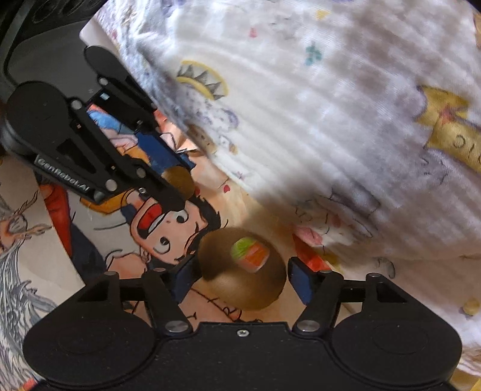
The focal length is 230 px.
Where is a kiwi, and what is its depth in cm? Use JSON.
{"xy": [240, 269], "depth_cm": 11.9}
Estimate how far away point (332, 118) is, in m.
0.080
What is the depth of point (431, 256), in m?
0.083
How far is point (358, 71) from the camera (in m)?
0.062
